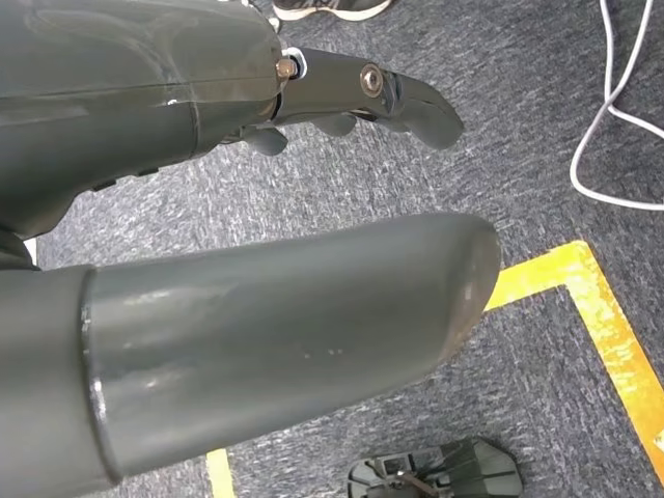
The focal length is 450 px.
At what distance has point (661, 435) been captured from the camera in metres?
0.47

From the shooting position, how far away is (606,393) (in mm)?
505

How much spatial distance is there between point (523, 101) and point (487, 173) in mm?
111

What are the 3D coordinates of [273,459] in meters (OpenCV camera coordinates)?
(-0.090, 0.324, 0.688)

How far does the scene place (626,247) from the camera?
0.52 meters

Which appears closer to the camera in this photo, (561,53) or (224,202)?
(561,53)

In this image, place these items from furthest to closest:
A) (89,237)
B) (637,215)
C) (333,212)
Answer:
(89,237) → (333,212) → (637,215)

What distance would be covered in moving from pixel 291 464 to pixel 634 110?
26.29 inches

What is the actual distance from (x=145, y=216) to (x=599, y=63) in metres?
0.83

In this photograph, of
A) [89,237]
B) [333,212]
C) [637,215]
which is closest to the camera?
[637,215]

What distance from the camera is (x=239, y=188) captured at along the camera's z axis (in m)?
0.83

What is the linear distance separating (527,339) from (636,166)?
24.4cm

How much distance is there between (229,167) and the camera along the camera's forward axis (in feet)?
2.79

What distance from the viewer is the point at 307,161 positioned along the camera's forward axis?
76.8cm

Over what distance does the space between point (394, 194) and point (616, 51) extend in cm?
33.6

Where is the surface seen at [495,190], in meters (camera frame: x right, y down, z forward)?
(0.221, -0.079, 0.609)

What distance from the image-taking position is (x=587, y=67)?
22.96 inches

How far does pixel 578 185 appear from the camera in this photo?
0.52 meters

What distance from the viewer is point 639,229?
52.0 cm

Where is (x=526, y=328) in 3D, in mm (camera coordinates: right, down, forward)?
(242, 99, 557)

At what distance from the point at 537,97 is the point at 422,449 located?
49.5 centimetres

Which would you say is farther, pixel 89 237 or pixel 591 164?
pixel 89 237
